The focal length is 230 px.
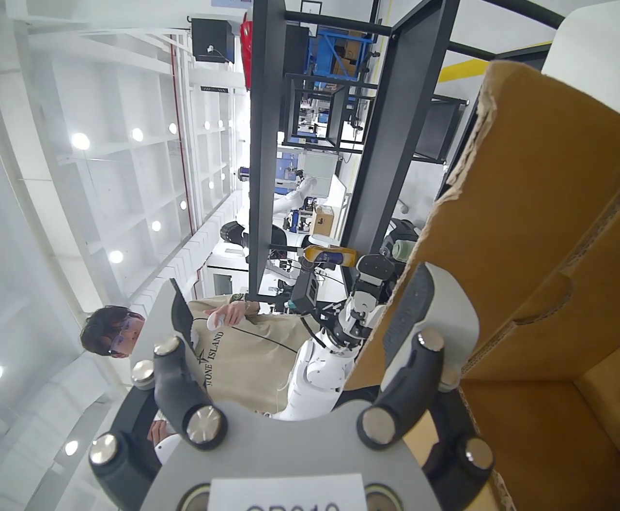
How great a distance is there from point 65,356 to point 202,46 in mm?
5226

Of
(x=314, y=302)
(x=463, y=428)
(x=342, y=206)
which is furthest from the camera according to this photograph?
(x=342, y=206)

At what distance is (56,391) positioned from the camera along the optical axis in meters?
3.380

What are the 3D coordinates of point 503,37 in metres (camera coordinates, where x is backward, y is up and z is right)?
(-1.040, 1.102, 0.999)

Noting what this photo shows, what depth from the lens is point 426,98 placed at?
1.513 feet

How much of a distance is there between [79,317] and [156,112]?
13.108 feet

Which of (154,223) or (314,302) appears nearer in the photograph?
(314,302)

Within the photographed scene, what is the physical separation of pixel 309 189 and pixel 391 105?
3.159ft

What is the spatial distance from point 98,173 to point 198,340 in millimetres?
4438

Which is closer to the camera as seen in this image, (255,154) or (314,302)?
(314,302)

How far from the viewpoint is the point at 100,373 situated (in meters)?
4.125

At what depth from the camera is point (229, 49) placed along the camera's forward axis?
120.03 inches

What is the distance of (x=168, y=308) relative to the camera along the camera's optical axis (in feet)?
0.308

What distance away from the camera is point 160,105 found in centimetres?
447.0

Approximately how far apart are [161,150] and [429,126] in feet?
16.696

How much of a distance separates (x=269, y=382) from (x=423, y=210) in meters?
1.604

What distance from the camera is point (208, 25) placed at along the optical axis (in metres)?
2.867

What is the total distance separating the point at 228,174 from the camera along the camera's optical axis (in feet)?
19.709

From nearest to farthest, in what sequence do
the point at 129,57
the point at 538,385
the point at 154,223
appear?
the point at 538,385 < the point at 129,57 < the point at 154,223

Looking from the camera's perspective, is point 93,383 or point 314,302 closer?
point 314,302

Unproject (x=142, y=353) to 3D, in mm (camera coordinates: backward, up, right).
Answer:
(-80, -35, -58)

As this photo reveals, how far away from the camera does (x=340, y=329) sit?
400 millimetres

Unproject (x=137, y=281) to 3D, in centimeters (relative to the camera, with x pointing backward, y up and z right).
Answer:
(-456.7, -55.8, -336.6)
